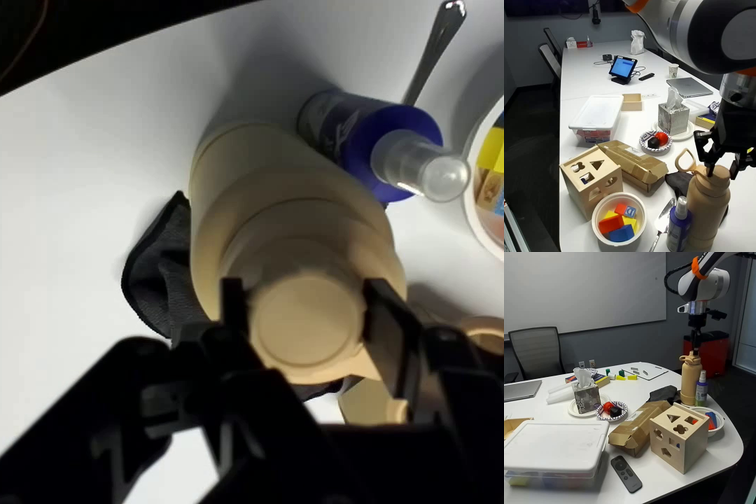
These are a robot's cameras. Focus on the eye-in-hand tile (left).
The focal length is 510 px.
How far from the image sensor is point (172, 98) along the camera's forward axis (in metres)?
0.364

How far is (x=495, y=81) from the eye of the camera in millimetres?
389

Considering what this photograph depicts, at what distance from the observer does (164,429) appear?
0.118 meters

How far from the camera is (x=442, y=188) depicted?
21.9 centimetres

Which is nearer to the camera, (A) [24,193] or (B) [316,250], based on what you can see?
(B) [316,250]

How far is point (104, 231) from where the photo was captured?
1.288 feet

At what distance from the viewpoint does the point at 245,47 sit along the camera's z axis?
1.176ft

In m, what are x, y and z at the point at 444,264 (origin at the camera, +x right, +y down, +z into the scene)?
(0.158, 0.011, 0.442)

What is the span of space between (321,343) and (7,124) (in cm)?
30.5

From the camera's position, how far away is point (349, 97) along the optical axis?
1.045 feet

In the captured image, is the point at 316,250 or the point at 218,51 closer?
the point at 316,250

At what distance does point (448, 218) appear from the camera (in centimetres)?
42.8

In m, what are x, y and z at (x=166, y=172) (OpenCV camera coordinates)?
(-0.065, -0.060, 0.382)

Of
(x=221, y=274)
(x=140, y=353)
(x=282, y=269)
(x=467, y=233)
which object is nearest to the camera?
(x=140, y=353)

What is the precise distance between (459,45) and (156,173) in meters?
0.233

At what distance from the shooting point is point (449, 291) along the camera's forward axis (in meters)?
0.452

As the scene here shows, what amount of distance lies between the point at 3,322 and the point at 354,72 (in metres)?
0.338

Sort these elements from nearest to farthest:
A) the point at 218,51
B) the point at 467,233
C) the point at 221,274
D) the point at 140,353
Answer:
1. the point at 140,353
2. the point at 221,274
3. the point at 218,51
4. the point at 467,233

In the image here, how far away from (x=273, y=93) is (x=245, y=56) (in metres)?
0.033

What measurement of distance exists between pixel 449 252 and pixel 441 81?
0.452 ft

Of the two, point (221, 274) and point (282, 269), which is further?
point (221, 274)

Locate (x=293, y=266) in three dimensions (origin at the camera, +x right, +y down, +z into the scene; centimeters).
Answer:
(1.2, 0.4, 15.0)

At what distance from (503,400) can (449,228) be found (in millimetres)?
354
